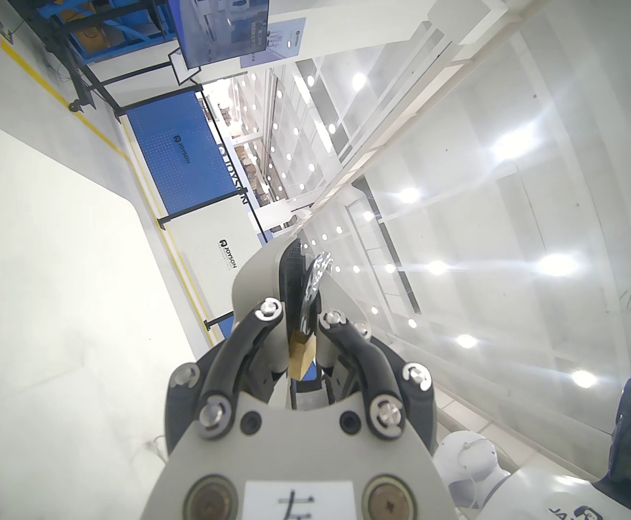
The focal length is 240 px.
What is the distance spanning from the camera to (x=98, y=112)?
2183 millimetres

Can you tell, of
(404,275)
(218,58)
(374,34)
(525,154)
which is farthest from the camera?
(404,275)

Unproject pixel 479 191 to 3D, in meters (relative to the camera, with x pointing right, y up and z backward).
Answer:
(4.048, 1.598, -5.338)

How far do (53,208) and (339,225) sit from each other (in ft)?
33.230

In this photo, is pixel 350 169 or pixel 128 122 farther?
pixel 350 169

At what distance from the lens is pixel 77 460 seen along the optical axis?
0.195m

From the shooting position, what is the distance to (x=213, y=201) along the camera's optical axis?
116.99 inches

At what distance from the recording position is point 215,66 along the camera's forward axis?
2.689 m

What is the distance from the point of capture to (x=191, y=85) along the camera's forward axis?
2877 mm

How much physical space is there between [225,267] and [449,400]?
9.348 m

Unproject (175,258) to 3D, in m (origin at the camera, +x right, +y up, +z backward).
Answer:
(-1.663, 0.025, -2.951)

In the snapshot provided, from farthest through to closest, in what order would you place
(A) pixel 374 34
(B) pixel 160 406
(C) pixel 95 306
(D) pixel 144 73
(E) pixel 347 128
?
(E) pixel 347 128, (A) pixel 374 34, (D) pixel 144 73, (B) pixel 160 406, (C) pixel 95 306

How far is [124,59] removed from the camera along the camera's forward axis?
2119 millimetres

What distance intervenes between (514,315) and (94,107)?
28.027 ft

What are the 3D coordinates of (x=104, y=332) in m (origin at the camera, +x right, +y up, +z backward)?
(-0.277, -0.099, -0.309)

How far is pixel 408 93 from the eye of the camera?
5.087 m

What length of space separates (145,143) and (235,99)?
7846 mm

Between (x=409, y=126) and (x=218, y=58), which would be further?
(x=409, y=126)

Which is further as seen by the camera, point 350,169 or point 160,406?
point 350,169

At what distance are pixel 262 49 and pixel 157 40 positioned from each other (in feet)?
3.301

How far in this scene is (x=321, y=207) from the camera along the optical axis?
10650 mm

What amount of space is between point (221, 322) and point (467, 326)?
23.375 feet

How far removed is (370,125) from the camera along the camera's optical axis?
664.3cm
